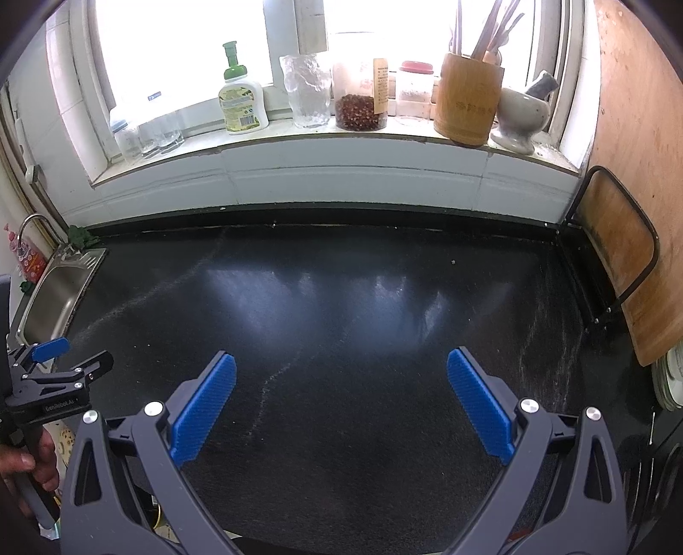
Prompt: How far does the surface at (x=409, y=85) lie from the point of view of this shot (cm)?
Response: Roughly 31.0 cm.

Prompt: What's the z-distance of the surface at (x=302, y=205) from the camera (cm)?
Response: Roughly 45.3 cm.

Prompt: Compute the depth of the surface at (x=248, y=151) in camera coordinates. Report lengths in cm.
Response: Roughly 37.6 cm.

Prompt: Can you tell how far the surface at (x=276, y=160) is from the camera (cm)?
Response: Roughly 39.0 cm.

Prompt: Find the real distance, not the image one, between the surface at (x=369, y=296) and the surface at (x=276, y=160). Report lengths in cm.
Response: Roughly 26.4 cm.

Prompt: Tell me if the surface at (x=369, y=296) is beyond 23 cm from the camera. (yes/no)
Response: Yes.

